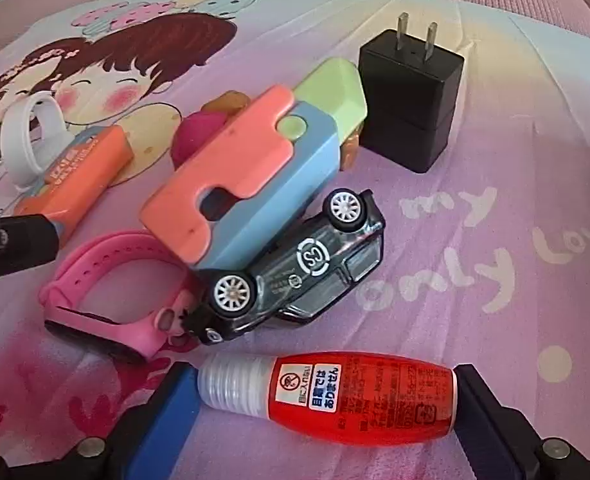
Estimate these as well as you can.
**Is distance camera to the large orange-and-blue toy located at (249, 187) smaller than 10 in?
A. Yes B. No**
A. Yes

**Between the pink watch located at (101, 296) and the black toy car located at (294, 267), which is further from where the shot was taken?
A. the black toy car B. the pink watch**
B. the pink watch

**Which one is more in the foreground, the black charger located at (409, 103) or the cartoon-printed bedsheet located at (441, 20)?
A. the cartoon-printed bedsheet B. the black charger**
B. the black charger

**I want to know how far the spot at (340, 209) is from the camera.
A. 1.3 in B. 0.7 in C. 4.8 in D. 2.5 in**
C. 4.8 in

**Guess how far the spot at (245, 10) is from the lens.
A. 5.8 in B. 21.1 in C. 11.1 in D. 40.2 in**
C. 11.1 in

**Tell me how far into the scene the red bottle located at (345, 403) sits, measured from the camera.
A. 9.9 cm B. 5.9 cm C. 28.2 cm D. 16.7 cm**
A. 9.9 cm

